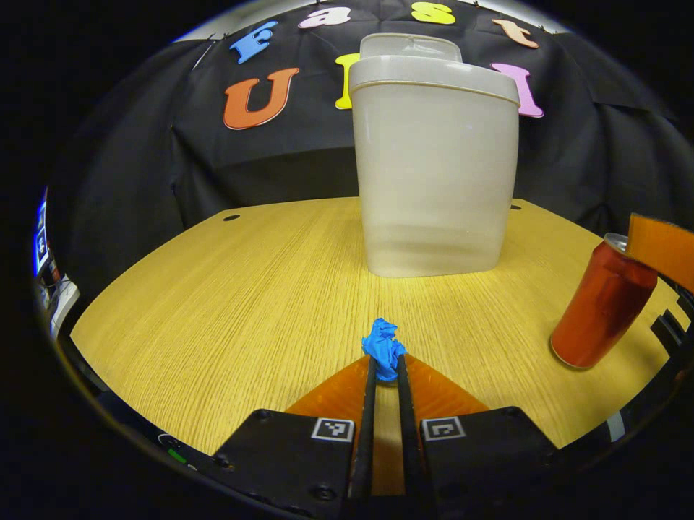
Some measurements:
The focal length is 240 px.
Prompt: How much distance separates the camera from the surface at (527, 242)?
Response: 30.4 centimeters

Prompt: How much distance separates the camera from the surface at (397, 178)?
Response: 20.5 centimeters

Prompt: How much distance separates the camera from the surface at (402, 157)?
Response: 19.2 centimeters

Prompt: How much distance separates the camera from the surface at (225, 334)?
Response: 19.8 centimeters

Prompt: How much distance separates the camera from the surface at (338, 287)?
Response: 25.7 centimeters

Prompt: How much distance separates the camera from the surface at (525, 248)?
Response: 28.7 centimeters

